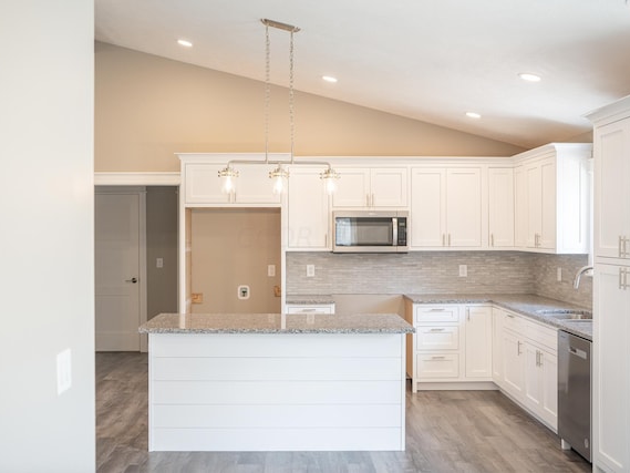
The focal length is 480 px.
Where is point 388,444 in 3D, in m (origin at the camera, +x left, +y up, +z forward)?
(-0.51, -1.47, 3.39)

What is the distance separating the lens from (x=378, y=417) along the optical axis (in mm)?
3383

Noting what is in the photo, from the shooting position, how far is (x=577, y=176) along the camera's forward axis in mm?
4244

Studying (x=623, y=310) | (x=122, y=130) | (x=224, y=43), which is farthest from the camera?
(x=122, y=130)

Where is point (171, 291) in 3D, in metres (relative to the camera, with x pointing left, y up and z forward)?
(1.90, -0.73, 6.28)

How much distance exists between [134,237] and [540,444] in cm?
511

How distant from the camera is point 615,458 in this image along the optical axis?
2779 millimetres

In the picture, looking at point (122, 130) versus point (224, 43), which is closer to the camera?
point (224, 43)

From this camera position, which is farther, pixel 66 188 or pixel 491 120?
pixel 491 120

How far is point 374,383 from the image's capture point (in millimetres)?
3379

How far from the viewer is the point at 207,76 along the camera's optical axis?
5304mm

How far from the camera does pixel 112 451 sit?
3368 mm

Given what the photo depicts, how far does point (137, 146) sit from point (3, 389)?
4560 mm

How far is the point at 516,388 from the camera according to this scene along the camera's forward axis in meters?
4.29

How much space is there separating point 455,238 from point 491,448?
2.16 meters

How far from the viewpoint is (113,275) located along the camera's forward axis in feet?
20.6

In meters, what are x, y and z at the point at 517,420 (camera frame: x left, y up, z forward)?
(-1.70, -1.54, 4.05)

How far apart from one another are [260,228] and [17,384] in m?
4.46

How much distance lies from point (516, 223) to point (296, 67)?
2.73 metres

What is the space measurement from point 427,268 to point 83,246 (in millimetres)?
4308

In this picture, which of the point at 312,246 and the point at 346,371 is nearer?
the point at 346,371

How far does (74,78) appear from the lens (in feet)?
4.92

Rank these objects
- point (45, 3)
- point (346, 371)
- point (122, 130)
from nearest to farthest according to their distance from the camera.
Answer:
1. point (45, 3)
2. point (346, 371)
3. point (122, 130)
